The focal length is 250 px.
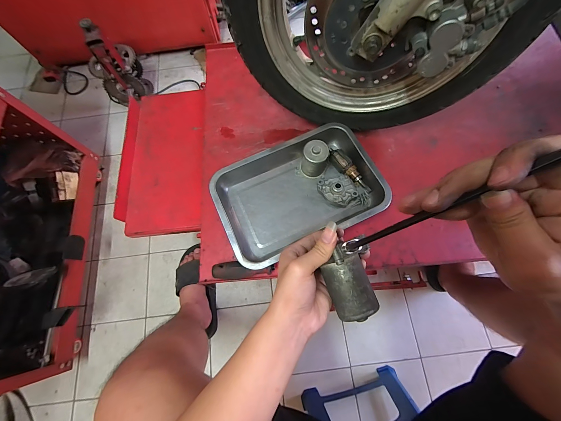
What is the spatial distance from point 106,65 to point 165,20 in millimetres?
433

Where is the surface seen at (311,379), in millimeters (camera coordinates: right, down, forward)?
(88, 477, 695)

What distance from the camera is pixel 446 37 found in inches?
11.26

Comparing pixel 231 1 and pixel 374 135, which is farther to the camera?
pixel 374 135

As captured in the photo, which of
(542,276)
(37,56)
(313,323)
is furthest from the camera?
(37,56)

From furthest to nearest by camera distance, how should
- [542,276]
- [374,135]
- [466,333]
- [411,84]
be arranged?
[466,333]
[374,135]
[411,84]
[542,276]

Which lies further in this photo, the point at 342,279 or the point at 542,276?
the point at 342,279

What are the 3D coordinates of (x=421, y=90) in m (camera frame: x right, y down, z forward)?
(0.247, -0.209, 0.430)

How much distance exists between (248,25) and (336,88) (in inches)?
7.59

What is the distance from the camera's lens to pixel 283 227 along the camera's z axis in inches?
19.42

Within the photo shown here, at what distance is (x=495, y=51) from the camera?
347mm

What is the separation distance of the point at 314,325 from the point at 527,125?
0.667m

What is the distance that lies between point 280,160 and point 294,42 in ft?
0.711

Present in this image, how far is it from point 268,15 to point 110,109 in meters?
0.946

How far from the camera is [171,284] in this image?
31.31 inches

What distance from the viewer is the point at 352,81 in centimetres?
41.0

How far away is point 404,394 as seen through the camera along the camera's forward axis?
563 mm

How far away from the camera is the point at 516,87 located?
570 mm

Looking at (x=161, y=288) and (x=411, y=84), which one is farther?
(x=161, y=288)

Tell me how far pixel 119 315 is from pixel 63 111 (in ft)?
2.843

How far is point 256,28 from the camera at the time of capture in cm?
38.0

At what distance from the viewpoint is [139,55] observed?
1051 mm

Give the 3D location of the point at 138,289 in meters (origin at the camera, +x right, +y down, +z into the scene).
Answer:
(-0.464, 0.257, 0.803)
